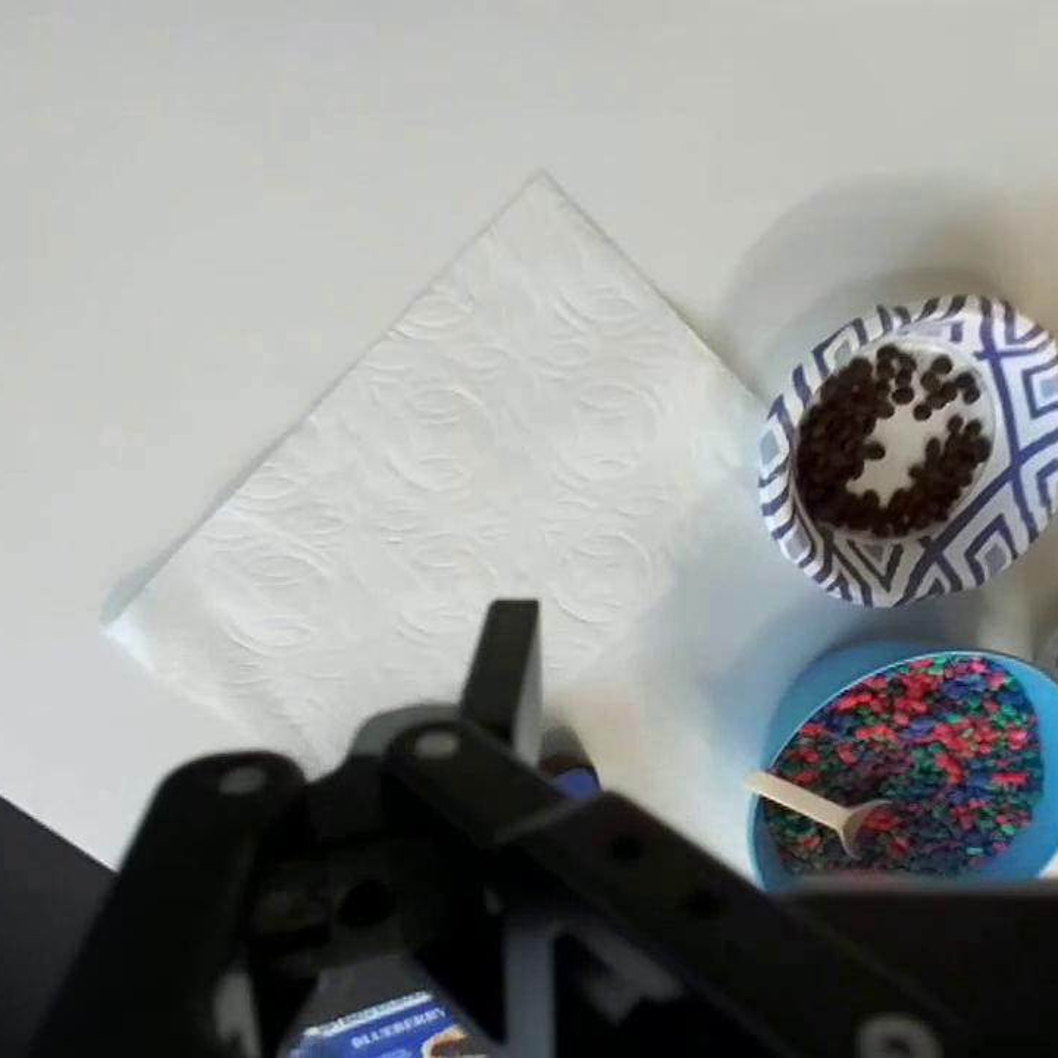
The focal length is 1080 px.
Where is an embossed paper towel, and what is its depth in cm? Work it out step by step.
Position in the image: (494, 472)
Edges: (267, 733), (671, 310)
Span in the image = sqrt((671 - 267)^2 + (733 - 310)^2) = 585 px
Real span: about 27.5 cm
Distance = focal length * real span / span in the image = 1080 * 27.5 / 585 = 50.8 cm
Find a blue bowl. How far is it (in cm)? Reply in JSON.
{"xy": [854, 663], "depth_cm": 51.4}
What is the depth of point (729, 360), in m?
0.481
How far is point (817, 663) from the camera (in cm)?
55.1
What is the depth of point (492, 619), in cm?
14.8
